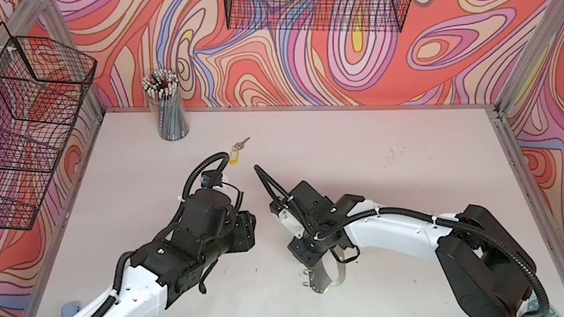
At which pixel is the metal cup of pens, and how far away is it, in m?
(163, 88), 1.036 m
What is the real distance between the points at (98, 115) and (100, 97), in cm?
5.8
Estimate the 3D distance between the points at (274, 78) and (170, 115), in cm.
31.2
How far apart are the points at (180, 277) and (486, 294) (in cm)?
38.7
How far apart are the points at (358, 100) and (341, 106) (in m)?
0.055
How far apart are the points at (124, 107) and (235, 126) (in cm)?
34.0
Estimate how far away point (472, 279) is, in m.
0.497
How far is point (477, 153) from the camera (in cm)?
115.2
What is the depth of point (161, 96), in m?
1.034
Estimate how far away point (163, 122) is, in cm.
111.5
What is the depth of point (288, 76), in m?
1.210
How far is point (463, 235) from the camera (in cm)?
55.7
